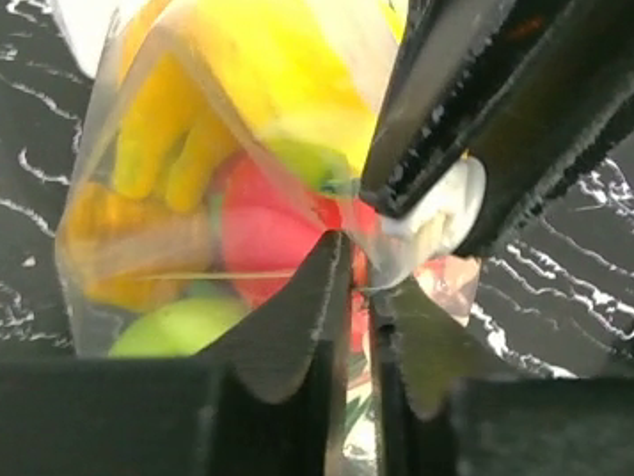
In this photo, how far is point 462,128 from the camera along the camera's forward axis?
83mm

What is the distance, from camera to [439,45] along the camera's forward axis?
84mm

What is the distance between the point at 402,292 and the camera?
0.111 metres

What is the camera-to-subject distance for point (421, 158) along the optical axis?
0.087 meters

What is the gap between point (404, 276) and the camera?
111 mm

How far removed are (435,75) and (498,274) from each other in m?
0.323

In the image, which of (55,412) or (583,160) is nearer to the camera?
(55,412)

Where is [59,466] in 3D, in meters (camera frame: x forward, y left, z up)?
(0.041, 0.014, -0.013)

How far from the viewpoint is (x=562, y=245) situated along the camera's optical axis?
0.416 meters

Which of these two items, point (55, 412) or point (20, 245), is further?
point (20, 245)

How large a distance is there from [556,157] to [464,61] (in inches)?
0.70

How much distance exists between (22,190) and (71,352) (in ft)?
0.326

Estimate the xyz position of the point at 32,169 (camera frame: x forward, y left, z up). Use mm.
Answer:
(371, 148, 36)

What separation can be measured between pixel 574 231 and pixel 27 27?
369 millimetres

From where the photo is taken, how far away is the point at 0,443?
3.6cm

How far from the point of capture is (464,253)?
99 mm

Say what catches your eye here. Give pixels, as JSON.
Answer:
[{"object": "red fruit", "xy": [270, 244]}, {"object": "green fruit", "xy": [173, 333]}]

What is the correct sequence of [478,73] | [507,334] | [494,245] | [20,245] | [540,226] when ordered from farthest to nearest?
[540,226]
[507,334]
[20,245]
[494,245]
[478,73]
